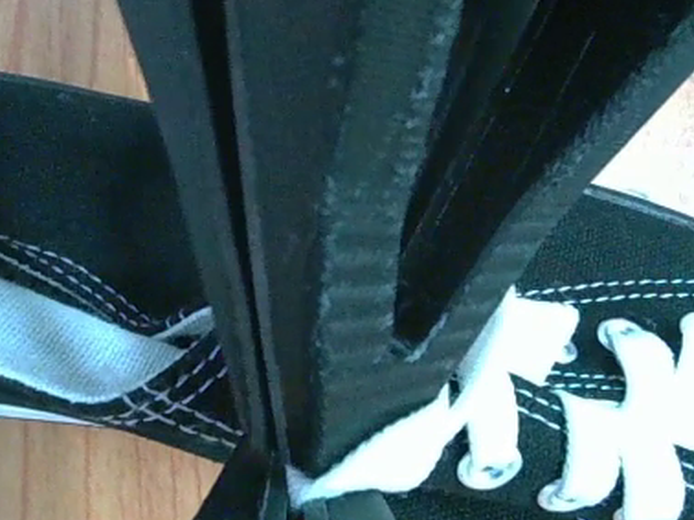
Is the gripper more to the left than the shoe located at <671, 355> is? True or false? True.
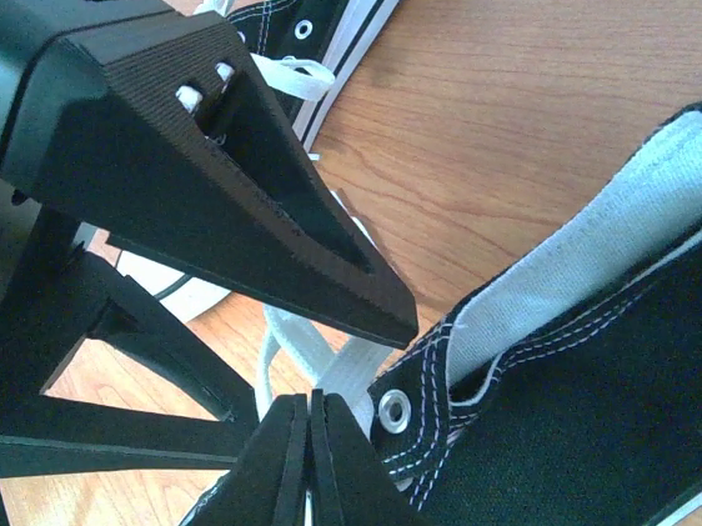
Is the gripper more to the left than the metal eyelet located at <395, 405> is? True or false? True.
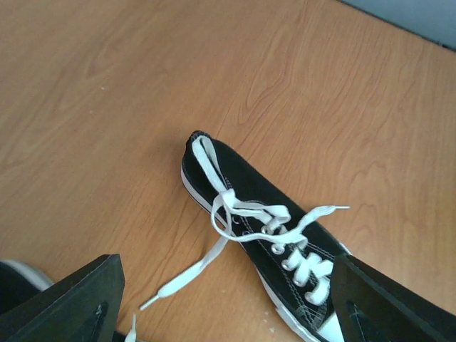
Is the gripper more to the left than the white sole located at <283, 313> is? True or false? True.
